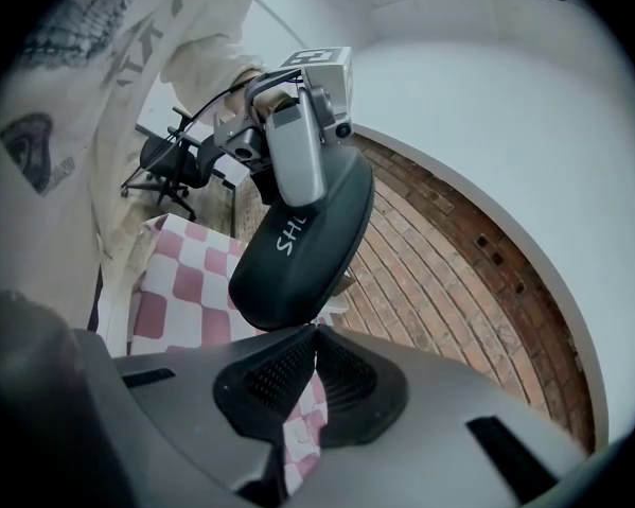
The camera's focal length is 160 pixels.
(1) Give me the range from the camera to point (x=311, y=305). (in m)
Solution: 0.097 meters.
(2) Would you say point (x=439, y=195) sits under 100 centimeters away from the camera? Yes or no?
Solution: Yes.
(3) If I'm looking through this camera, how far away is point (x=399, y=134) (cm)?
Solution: 52.6 centimeters.
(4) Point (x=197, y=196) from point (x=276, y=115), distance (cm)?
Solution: 212.7 centimeters.
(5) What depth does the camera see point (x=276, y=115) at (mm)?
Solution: 89 millimeters.
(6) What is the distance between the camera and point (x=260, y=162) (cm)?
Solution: 16.1 centimeters.
